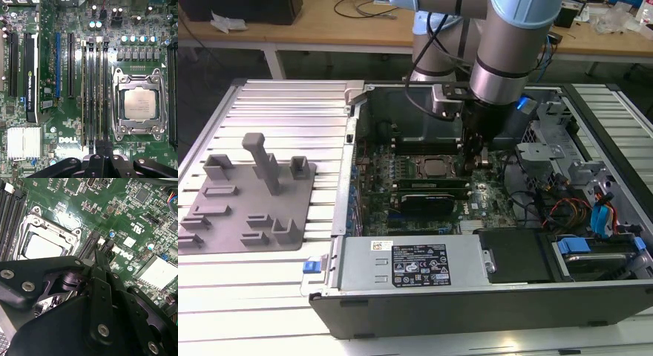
- Which has the larger depth value, point (35,61) or point (39,165)?
- point (39,165)
- What's the camera's distance to the CPU near (139,105)?
- 7.9 inches
- Camera-to-point (78,113) range?
- 8.2 inches
- Which one is deeper in the image, point (45,98) or point (80,98)?
- point (80,98)
- Please tell me the depth of point (45,117) as seen from the camera.
- 6.6 inches
- how far point (78,113) from the CPU near (139,105)
- 3.4 inches
- Quick one: depth of point (48,102)?
- 6.6 inches
- How far do you reckon point (35,61) is from point (45,98)?
- 1.6 inches
